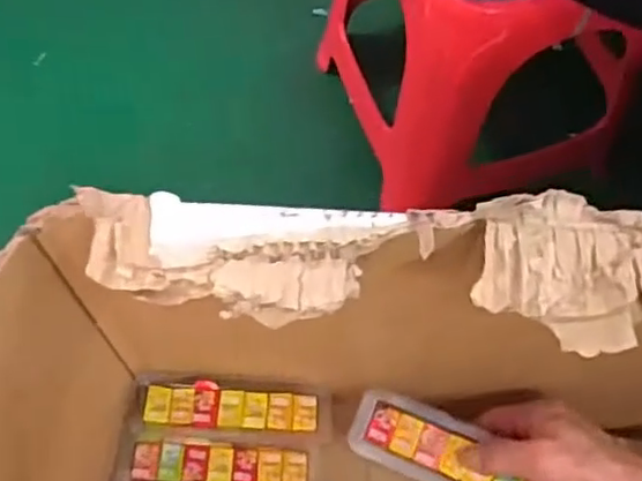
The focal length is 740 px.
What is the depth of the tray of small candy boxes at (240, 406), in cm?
52.8
